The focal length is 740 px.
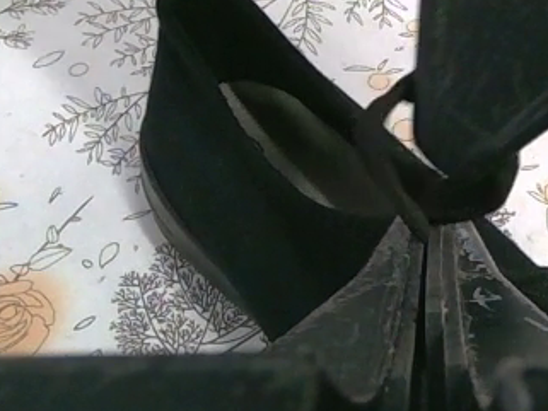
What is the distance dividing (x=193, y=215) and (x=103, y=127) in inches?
2.95

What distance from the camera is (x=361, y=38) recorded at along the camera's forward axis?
0.948 ft

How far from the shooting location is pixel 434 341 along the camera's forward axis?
0.084m

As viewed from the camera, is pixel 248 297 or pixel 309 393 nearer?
pixel 309 393

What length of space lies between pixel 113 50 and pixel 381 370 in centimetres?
23.5

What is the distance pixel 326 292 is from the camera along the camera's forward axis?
0.590 ft

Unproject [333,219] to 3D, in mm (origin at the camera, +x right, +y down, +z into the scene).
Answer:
(15, 3, 179)

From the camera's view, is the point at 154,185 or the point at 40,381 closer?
the point at 40,381

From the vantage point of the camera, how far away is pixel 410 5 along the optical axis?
11.73 inches

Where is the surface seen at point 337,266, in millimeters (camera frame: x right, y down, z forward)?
(16, 15, 179)

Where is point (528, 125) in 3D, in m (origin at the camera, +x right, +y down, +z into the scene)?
(0.038, -0.012, 0.106)

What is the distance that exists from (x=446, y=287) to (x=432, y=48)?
37 mm

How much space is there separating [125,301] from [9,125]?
77mm

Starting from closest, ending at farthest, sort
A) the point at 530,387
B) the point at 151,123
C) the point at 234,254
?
1. the point at 530,387
2. the point at 234,254
3. the point at 151,123

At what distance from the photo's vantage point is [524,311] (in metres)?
0.089

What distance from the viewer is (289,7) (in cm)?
29.6

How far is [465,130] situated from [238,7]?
4.27 inches

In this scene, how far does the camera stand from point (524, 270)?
20.7cm

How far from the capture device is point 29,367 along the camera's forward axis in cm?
3.8

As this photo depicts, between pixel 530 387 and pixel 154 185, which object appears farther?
pixel 154 185

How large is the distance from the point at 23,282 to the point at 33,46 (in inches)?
3.60

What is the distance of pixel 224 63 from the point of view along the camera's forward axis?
22.5 centimetres

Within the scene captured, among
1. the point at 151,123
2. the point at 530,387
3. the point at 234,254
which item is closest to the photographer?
the point at 530,387
